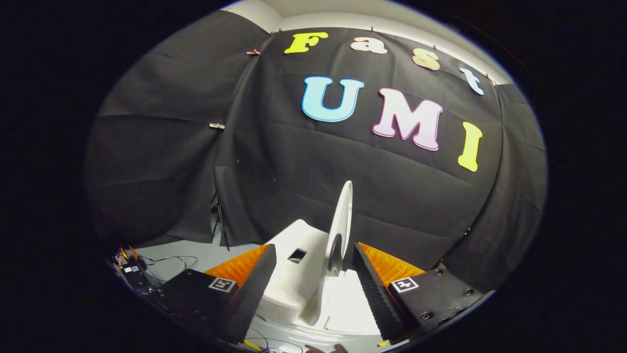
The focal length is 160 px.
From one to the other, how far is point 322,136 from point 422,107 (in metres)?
0.618

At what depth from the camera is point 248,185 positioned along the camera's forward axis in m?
1.096

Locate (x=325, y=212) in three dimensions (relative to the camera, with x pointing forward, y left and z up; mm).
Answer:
(964, -50, -233)

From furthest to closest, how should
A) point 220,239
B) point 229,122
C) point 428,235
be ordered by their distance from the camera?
point 220,239 → point 229,122 → point 428,235

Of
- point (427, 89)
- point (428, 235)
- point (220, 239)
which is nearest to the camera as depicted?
point (427, 89)

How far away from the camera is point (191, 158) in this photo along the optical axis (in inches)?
29.40

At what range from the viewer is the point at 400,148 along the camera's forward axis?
2.396ft

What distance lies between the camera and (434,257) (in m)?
0.782

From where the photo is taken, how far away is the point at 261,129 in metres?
0.947

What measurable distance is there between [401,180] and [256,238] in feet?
4.242

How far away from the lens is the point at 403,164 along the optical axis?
744mm

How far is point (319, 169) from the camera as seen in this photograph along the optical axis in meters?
0.902

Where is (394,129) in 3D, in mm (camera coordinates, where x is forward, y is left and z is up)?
(716, -400, 304)

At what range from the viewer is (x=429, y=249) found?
78.4cm

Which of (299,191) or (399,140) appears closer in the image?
(399,140)

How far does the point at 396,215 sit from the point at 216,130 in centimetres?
129.9

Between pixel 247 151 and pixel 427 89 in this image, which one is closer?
pixel 427 89

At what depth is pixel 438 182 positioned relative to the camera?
27.11 inches

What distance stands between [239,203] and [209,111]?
2.680 ft

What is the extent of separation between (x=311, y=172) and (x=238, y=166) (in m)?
0.565

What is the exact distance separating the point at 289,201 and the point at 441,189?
95.5 centimetres

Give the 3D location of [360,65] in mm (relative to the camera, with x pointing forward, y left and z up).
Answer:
(670, -254, 790)

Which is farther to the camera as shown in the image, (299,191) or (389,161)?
(299,191)
